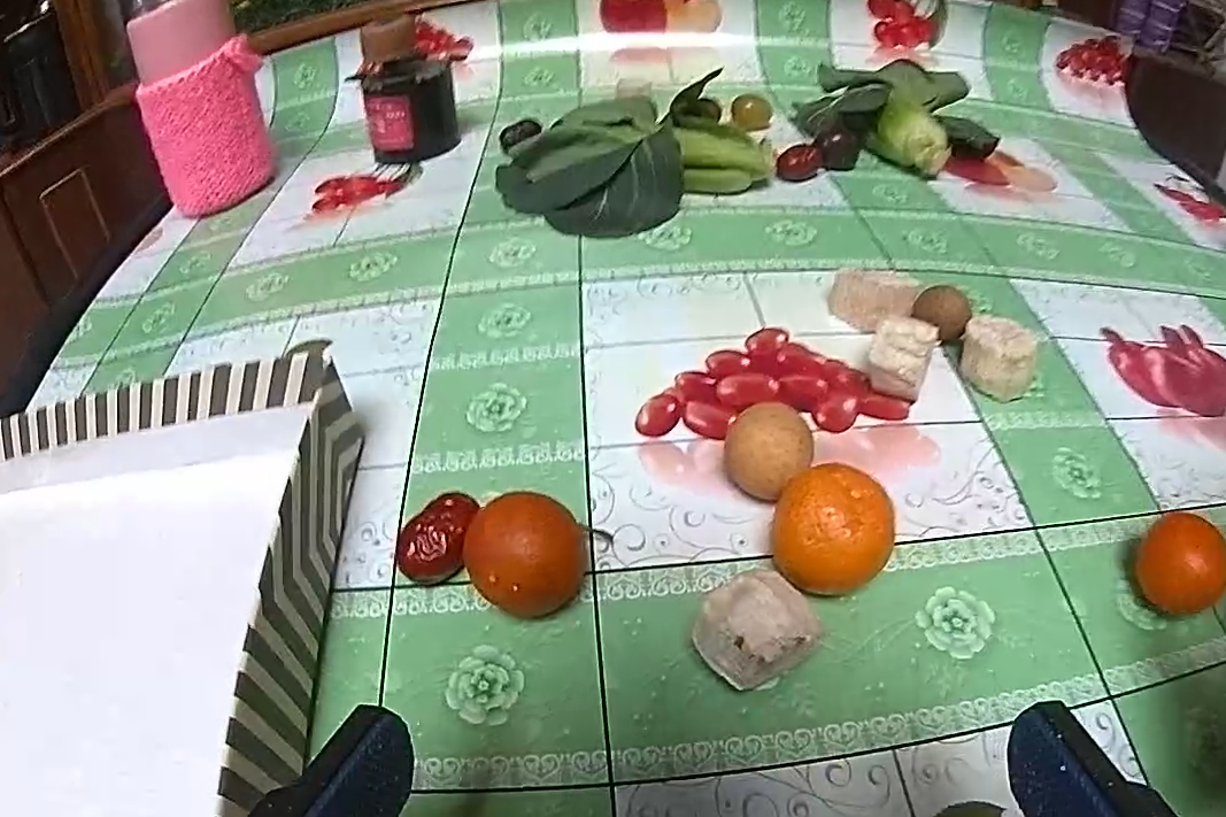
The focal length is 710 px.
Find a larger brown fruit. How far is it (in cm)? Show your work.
Position in the image: (768, 449)
Endpoints: (731, 484), (801, 414)
Apparent span = √((801 − 731)² + (484 − 414)²) = 99 px
Actual span ≈ 2.8 cm
Distance = focal length × actual span ÷ apparent span = 710 × 2.8 ÷ 99 = 20.1 cm
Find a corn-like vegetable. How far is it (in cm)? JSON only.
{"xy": [905, 131], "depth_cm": 35.1}
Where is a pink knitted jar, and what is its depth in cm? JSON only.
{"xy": [199, 97], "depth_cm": 27.8}
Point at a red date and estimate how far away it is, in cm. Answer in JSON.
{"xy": [437, 536], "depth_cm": 17.8}
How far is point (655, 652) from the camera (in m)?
0.177
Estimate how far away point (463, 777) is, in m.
0.151
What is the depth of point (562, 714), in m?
0.164
